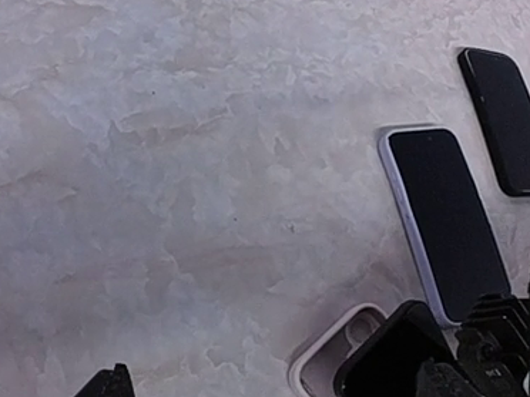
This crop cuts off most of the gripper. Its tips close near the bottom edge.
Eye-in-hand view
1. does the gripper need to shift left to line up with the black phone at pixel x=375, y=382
No.
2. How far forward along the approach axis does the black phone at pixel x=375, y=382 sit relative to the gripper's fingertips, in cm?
Roughly 8.9 cm.
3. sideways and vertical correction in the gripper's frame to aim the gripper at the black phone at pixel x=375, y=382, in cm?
5.2 cm to the right and 11.8 cm down.
